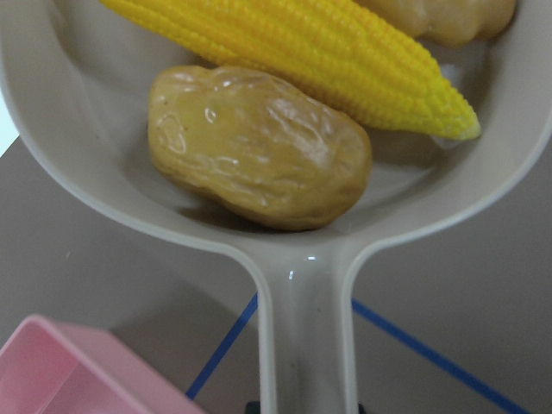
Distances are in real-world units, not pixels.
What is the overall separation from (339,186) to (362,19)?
0.065 meters

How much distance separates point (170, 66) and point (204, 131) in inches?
2.42

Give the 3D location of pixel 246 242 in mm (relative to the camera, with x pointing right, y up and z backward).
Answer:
(-10, -11, -136)

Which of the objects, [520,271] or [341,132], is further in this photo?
[520,271]

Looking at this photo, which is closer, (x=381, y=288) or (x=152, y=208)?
(x=152, y=208)

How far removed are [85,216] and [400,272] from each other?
36.2 cm

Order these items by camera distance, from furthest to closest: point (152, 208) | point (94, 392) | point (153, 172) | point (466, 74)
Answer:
point (94, 392), point (466, 74), point (153, 172), point (152, 208)

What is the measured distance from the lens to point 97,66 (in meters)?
0.178

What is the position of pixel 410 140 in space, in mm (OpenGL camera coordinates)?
(64, 33, -193)

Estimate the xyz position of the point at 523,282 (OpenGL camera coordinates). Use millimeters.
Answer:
(226, -67, -367)

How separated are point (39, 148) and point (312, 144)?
0.295ft

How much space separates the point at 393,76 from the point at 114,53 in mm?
123

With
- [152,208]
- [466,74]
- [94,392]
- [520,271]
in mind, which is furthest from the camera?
[94,392]

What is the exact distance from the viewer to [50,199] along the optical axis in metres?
0.495

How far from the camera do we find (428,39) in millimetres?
183

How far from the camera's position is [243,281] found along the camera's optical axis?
0.417 metres

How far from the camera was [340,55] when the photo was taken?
0.156m

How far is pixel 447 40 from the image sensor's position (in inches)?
7.16

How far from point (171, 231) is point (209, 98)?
1.95 inches

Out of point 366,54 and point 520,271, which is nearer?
point 366,54

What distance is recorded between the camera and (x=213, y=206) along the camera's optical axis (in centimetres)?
16.2

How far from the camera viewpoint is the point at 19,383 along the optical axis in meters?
0.374

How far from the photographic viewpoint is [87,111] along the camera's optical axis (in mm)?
170
